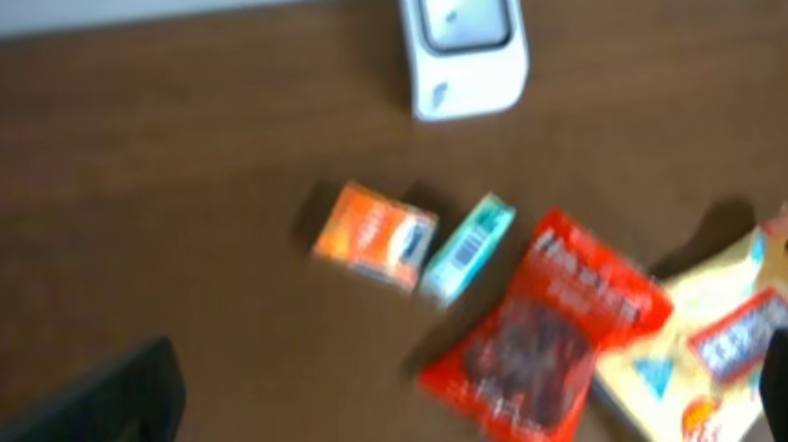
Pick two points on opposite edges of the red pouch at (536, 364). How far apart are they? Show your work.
True span ≈ 15.0 cm
Edges: (485, 430), (619, 257)
Apparent span = √((619 − 485)² + (430 − 257)²) = 219 px
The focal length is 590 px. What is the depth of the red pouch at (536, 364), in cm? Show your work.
Distance = focal length × true span ÷ apparent span = 590 × 15.0 ÷ 219 = 40.4 cm
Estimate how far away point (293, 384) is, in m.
0.403
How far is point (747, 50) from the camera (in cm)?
57.7
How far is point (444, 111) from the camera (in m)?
0.487
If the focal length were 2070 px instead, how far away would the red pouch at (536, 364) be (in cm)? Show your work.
Distance = focal length × true span ÷ apparent span = 2070 × 15.0 ÷ 219 = 141.8 cm
